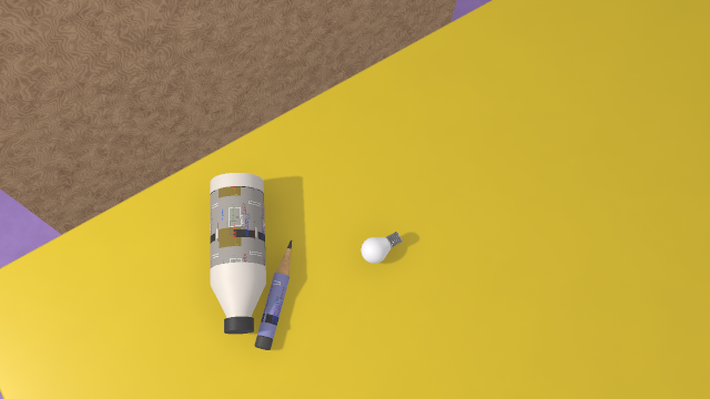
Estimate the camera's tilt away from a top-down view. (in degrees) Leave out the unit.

19

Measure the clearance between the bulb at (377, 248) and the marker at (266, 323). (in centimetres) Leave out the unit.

8

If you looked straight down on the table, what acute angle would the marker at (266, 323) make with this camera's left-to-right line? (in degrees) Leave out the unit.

77

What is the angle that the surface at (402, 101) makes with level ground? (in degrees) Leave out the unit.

0

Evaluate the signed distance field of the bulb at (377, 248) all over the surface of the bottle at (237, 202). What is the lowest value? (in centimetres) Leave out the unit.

10

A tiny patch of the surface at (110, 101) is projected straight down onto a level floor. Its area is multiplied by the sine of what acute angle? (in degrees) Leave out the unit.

0

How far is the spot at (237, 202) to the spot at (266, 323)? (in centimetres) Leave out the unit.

13

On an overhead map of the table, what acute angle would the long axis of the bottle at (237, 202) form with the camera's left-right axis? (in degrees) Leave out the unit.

86

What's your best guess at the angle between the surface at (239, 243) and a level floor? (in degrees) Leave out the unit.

10

